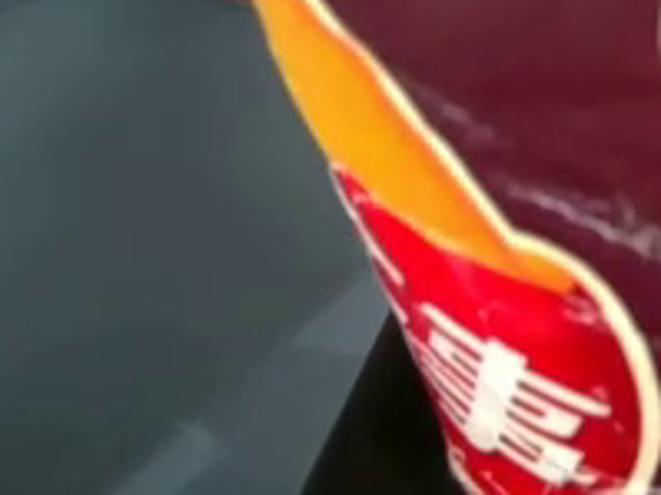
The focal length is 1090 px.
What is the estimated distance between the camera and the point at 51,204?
0.32 m

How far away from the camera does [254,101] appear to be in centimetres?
33.8

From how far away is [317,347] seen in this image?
28.7cm

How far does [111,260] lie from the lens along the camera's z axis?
30.8 centimetres

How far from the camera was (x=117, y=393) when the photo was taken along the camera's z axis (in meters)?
0.28

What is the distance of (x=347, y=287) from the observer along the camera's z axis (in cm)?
29.7

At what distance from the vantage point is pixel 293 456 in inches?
10.62

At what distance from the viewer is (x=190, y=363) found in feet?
0.94

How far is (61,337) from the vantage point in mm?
295
